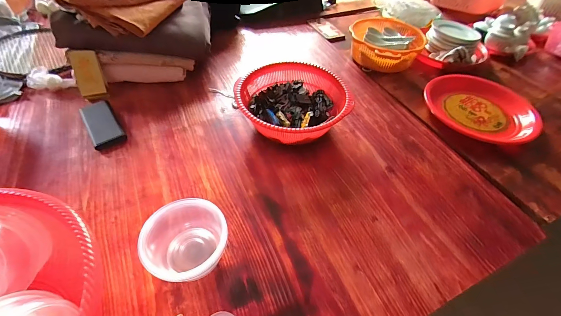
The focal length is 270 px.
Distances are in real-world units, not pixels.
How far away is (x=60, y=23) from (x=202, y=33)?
30.8 cm

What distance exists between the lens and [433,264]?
1.436ft

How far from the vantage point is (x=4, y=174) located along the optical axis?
54.0 cm

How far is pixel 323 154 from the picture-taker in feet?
1.918

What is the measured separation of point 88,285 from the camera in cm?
29.4

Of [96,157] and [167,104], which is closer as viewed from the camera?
[96,157]

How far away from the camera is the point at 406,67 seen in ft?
2.648

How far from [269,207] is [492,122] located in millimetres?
577

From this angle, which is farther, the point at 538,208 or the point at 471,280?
the point at 538,208

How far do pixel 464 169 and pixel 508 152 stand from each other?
0.132 metres

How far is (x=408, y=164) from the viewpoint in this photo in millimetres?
574

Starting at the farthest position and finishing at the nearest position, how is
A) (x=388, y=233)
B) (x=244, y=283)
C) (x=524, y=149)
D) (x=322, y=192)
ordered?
(x=524, y=149) → (x=322, y=192) → (x=388, y=233) → (x=244, y=283)

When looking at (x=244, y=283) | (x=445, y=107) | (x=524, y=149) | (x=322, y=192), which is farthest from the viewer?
(x=445, y=107)

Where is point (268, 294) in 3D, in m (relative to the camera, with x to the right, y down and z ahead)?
(-0.018, 0.201, 0.404)

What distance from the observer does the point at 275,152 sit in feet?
1.940

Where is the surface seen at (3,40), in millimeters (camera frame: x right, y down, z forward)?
(-796, -337, 807)

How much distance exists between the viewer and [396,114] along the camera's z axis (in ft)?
2.208

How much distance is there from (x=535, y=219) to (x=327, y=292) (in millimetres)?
417

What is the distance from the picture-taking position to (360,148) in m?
0.600

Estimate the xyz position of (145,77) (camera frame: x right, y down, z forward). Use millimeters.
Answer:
(-354, -212, 727)

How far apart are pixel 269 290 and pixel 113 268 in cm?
23.9

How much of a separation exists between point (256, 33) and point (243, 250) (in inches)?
29.88
